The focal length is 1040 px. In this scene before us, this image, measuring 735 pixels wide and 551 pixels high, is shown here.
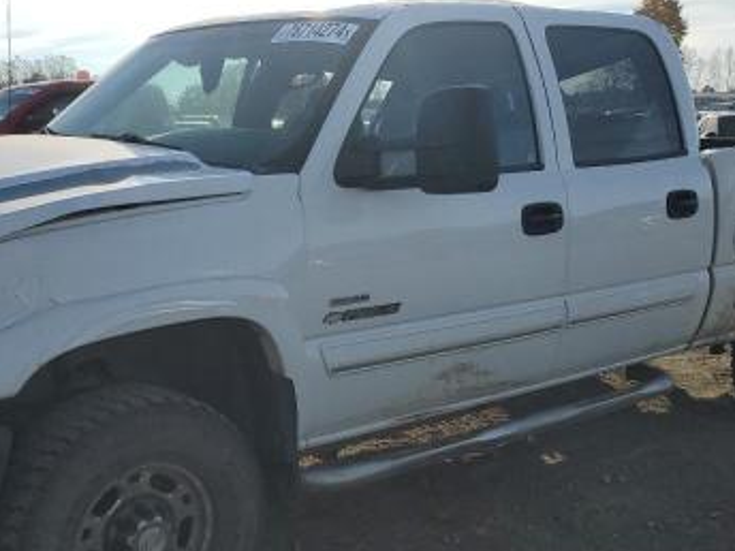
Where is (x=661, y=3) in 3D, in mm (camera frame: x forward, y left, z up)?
(69948, -18497, 17162)

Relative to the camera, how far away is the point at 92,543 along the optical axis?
286 centimetres

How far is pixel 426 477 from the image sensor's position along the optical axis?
4738 millimetres

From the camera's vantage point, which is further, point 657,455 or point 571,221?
point 657,455

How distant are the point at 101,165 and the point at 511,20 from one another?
1.89 meters

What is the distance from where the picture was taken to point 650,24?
5081 millimetres

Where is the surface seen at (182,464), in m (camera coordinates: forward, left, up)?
(3.00, 0.54, -0.56)

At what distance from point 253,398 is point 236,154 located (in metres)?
0.81

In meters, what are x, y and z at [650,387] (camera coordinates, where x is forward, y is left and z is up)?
(4.94, -1.31, -0.53)

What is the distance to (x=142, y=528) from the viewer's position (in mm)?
2934

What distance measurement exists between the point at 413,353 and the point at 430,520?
92cm

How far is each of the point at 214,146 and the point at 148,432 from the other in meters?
1.11

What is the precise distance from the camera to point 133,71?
4.34 meters

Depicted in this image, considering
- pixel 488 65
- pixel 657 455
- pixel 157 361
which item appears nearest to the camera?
pixel 157 361

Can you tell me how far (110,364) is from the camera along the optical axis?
10.3 ft

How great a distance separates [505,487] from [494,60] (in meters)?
1.84

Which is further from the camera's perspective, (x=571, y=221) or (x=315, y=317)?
(x=571, y=221)

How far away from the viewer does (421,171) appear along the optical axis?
3400mm

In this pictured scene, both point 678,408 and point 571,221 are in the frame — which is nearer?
point 571,221

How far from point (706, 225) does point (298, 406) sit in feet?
7.84

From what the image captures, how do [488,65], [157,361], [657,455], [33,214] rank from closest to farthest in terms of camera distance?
[33,214] < [157,361] < [488,65] < [657,455]

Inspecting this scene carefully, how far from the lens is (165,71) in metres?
4.19

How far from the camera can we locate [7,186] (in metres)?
2.80
